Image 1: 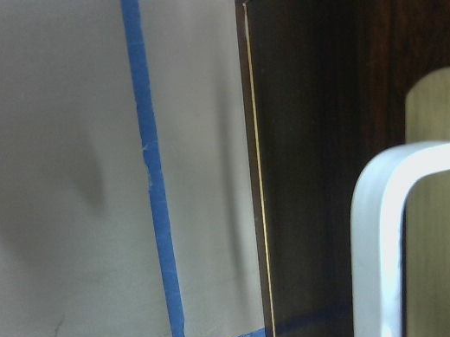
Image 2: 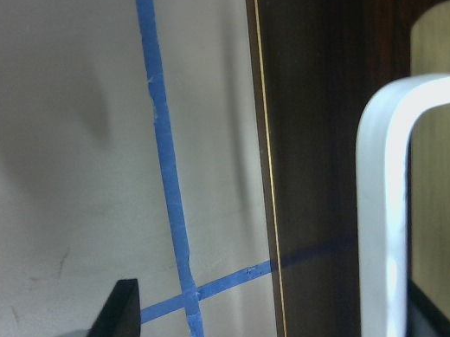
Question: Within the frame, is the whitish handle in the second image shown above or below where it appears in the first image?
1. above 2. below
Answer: 1

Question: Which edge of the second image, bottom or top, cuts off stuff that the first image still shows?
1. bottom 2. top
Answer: 2

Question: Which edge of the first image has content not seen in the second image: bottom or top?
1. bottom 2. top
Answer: 2

